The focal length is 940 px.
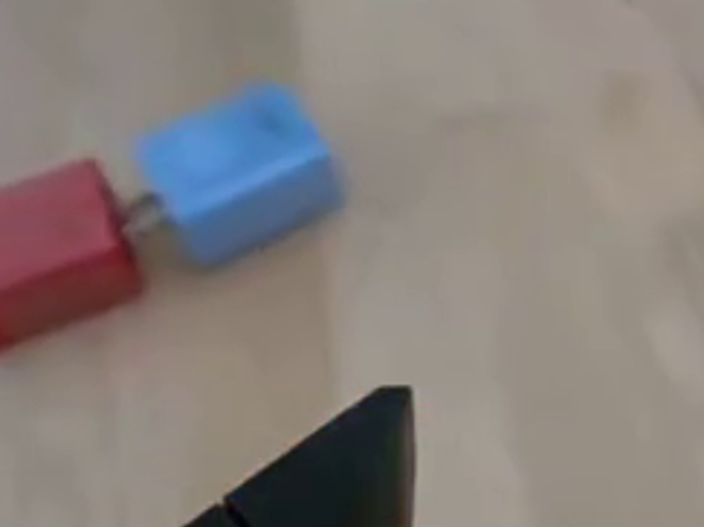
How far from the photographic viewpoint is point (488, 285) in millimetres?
294

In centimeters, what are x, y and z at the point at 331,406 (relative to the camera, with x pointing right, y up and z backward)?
(-0.5, -4.2, -27.8)

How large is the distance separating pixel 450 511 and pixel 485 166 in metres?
0.126

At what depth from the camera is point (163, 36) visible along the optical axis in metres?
0.401

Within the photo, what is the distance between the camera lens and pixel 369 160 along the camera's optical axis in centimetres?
33.6

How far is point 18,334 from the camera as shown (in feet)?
1.016

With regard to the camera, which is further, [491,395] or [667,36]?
[667,36]

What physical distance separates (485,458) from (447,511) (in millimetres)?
18

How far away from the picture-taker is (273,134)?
315 mm

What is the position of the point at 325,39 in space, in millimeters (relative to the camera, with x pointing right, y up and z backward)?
(-9, 90, -382)

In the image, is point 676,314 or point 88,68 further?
point 88,68

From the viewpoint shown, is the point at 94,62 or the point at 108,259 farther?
the point at 94,62

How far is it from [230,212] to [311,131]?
38 mm

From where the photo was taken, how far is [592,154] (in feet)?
1.045

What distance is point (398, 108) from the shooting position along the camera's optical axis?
0.350 meters

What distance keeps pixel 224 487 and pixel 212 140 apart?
4.52 inches

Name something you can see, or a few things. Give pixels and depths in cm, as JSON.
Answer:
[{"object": "red block", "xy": [33, 256], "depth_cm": 30.1}]

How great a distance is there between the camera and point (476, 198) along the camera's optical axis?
1.038 feet
